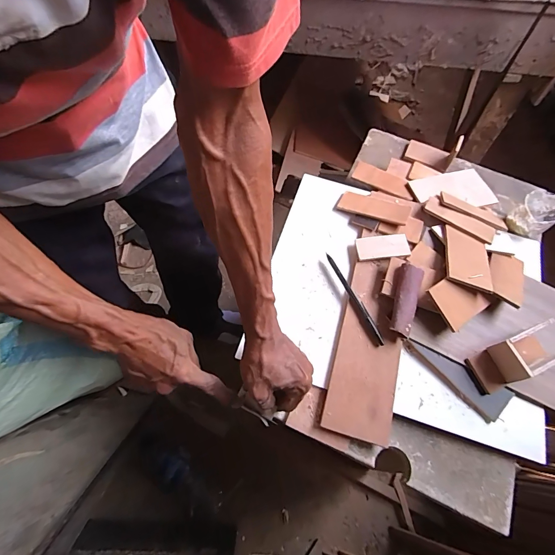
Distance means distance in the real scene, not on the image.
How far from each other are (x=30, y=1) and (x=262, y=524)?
0.997 m

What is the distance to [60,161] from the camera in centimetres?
38.1

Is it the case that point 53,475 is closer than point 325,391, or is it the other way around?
point 325,391

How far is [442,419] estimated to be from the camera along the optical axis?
43.8 cm

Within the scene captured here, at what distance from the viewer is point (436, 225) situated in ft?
1.804

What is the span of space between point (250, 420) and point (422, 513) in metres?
0.481

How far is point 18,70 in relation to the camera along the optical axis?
0.205 m

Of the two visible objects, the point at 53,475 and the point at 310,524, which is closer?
the point at 53,475

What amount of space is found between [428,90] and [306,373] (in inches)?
71.23

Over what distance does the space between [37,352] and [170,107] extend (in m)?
0.615

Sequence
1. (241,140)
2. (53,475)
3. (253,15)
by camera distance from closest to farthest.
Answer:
(253,15), (241,140), (53,475)

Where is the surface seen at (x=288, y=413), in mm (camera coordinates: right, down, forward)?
(14, 170, 435)

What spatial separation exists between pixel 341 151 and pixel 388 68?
76.8 cm

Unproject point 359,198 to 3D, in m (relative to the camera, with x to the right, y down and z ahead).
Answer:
(0.135, -0.130, 0.570)

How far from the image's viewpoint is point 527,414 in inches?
17.65

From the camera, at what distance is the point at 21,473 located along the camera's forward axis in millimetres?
597

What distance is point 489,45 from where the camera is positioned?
2.566 ft

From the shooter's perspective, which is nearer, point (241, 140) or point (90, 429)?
point (241, 140)

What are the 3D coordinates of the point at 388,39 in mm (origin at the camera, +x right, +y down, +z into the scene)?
(254, -541, 782)

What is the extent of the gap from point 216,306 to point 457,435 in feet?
2.336

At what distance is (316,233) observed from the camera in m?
0.551

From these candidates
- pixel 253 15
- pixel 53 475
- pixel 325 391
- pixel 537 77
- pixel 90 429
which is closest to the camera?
pixel 253 15

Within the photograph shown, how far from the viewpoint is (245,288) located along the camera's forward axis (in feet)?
1.187
